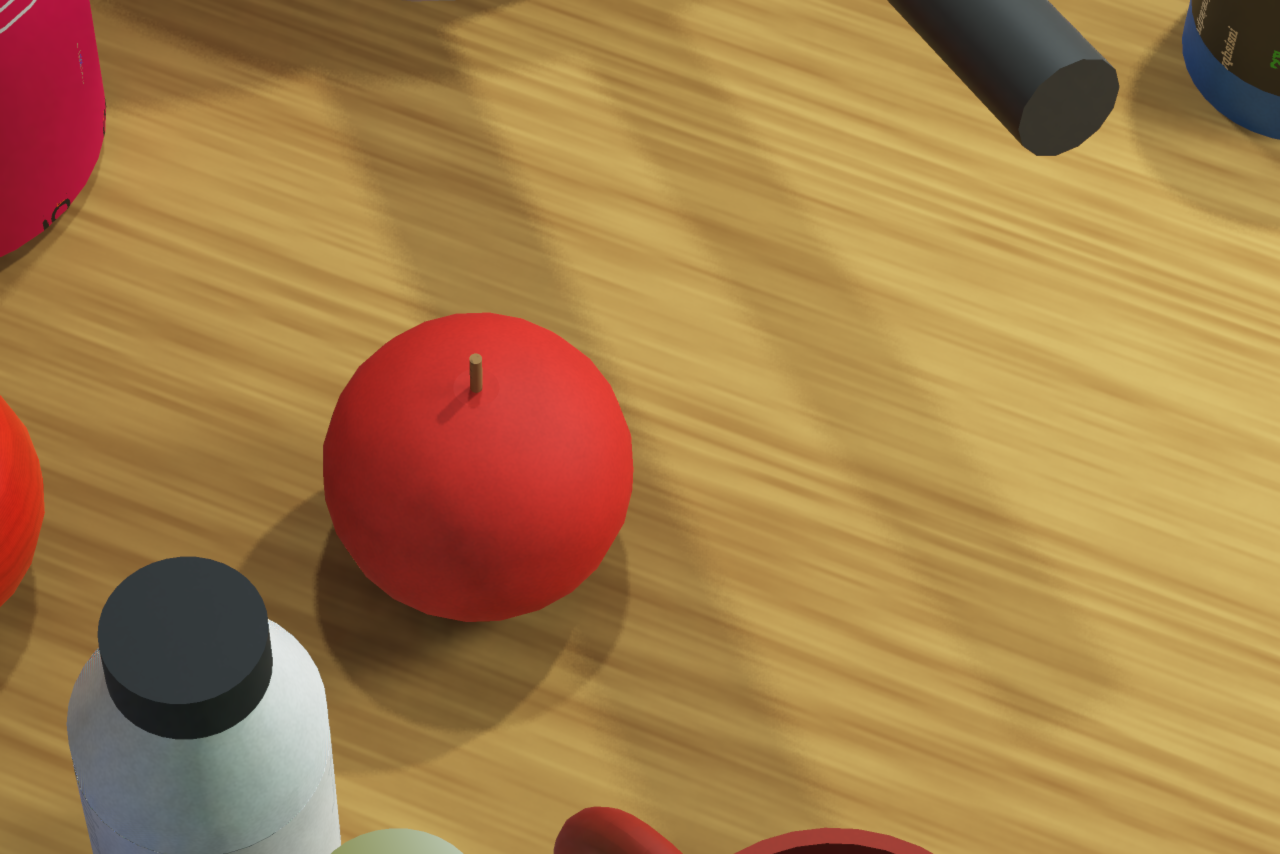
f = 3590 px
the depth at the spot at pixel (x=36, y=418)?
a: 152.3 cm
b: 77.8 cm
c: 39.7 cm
b
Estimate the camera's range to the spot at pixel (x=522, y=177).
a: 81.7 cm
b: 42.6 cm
a
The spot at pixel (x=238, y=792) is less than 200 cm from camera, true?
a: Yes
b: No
a
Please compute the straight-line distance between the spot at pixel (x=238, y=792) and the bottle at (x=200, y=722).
2.0 cm
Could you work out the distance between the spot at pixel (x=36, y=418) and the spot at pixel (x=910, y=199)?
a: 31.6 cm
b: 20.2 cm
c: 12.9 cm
b
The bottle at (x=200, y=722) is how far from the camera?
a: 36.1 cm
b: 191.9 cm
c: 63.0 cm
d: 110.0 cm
c
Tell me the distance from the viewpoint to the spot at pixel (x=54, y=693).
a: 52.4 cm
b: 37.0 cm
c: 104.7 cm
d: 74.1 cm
d
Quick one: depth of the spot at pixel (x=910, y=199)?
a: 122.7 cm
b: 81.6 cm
b
